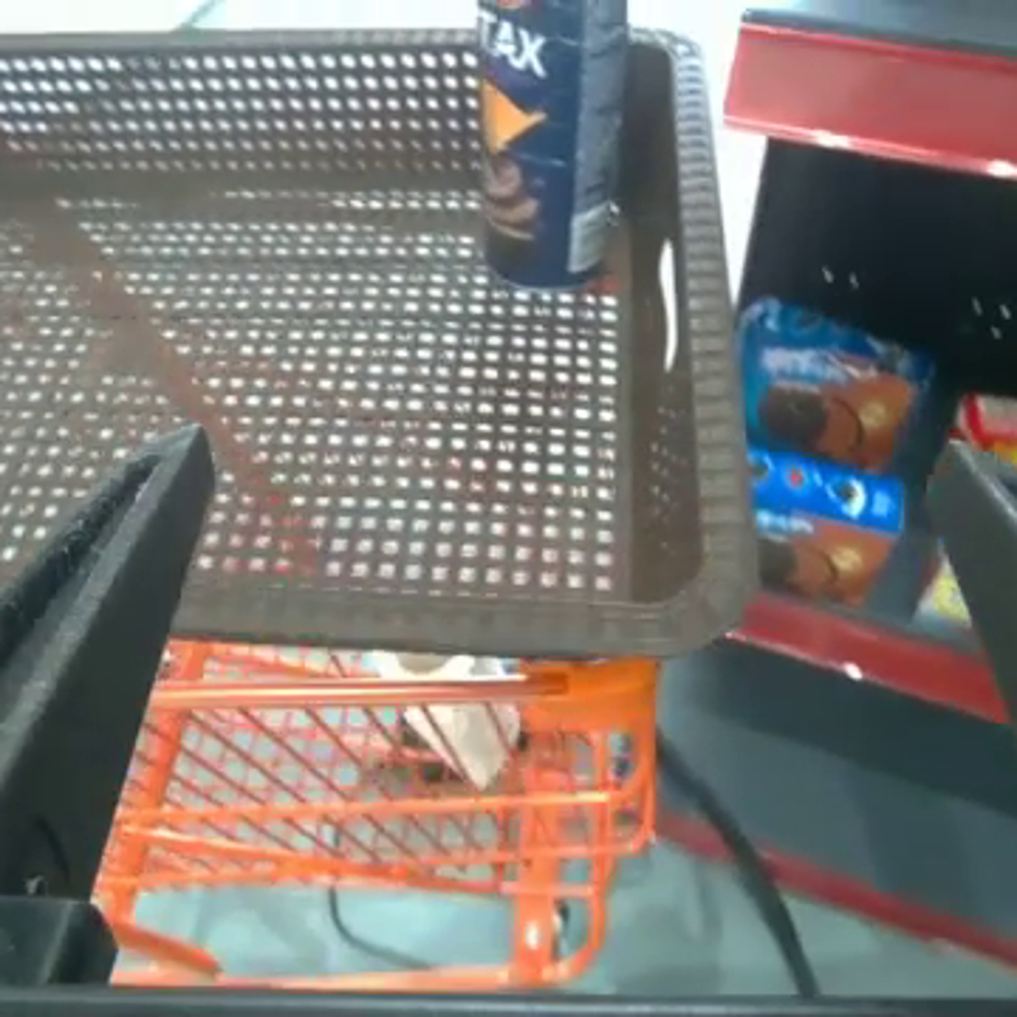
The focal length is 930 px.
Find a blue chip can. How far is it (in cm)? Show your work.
Pixel: (549, 142)
Edge pixels: (484, 144), (617, 144)
Span in the image = 617 - 484 = 133 px
Physical span ≈ 5.6 cm
Distance = focal length * physical span / span in the image = 930 * 5.6 / 133 = 39.2 cm
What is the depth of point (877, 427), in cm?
67.4
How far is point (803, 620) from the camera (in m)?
0.650
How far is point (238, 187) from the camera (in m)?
0.517
